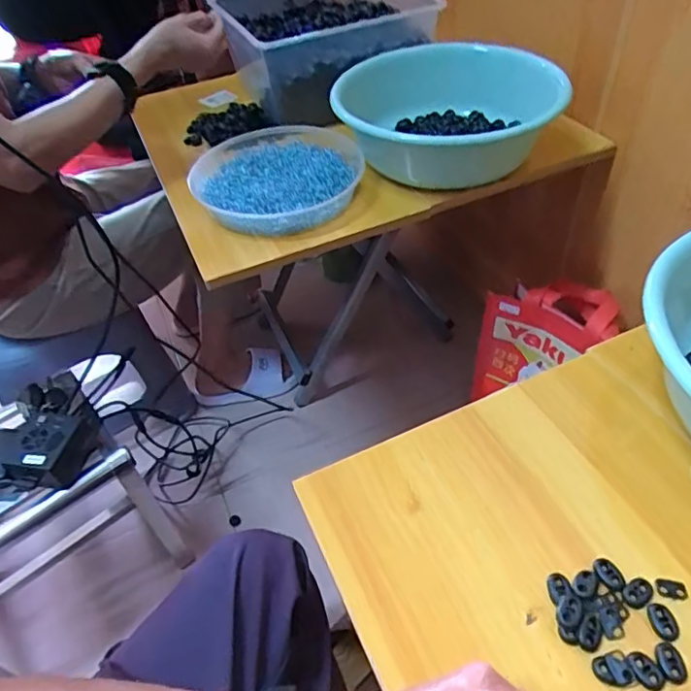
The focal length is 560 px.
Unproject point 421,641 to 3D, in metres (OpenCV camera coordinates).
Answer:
(0.050, 0.193, 0.364)

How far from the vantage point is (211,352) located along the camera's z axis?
3.277ft

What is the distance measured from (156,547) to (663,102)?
3.010ft

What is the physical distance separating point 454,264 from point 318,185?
1.595ft

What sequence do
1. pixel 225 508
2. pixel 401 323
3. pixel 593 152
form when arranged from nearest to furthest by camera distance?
pixel 593 152
pixel 225 508
pixel 401 323

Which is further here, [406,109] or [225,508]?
[225,508]

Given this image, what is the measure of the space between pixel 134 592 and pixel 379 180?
70.1 cm

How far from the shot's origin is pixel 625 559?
37.8cm

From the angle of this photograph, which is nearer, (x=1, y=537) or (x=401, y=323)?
(x=1, y=537)

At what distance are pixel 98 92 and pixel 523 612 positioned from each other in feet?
1.778

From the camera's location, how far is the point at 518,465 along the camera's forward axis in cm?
42.6

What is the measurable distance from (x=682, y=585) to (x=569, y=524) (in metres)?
0.075

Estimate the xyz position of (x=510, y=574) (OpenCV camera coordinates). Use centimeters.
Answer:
(11.3, 15.5, 38.0)

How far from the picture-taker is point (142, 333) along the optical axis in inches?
34.90

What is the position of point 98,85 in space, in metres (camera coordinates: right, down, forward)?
(-0.225, -0.237, 0.509)

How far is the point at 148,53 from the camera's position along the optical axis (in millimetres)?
546

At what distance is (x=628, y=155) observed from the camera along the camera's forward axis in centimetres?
72.2

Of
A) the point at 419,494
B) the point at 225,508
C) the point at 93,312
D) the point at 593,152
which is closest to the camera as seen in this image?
the point at 419,494

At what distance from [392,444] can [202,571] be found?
0.276m

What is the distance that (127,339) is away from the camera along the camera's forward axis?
2.807 feet

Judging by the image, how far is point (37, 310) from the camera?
2.402ft

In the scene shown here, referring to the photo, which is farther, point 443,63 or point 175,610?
point 443,63

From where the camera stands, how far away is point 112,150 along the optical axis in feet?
3.353
